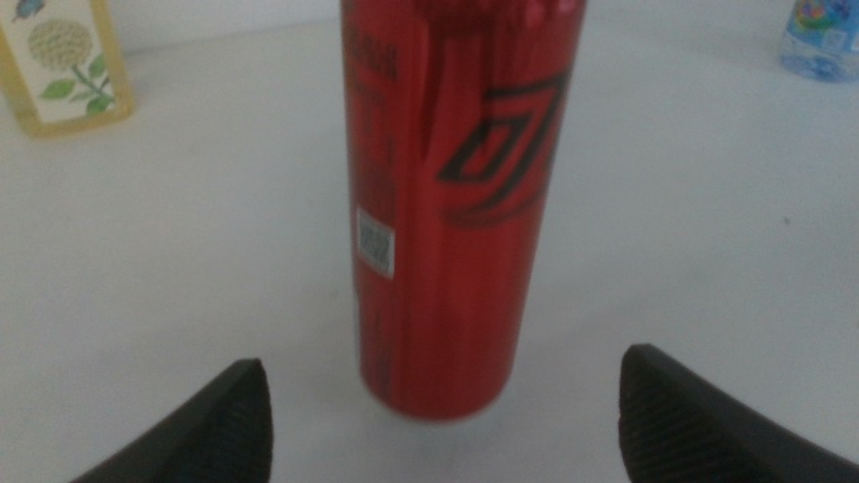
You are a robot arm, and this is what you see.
how far ahead of the gripper tips is the yellow bottle along its axis
I need it in centimeters.
23.2
The yellow bottle, left of the hand or right of it?
left
How far should I advance the hand so its fingertips are level with the slim red can, in centimeters?
2.7
